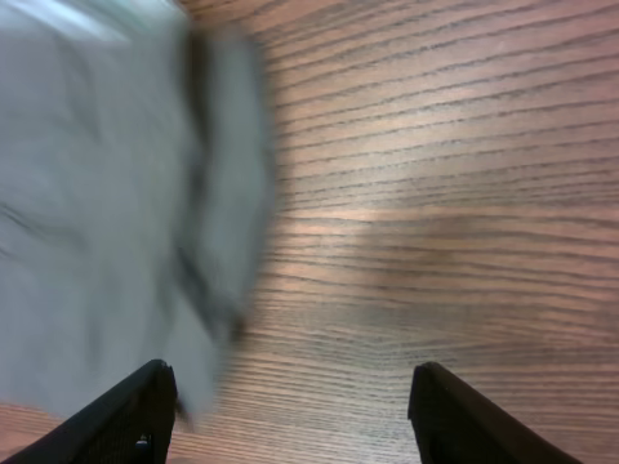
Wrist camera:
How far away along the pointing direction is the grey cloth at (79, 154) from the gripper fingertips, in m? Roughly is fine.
About 0.20 m.
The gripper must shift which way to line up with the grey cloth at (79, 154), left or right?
The grey cloth at (79, 154)? left.
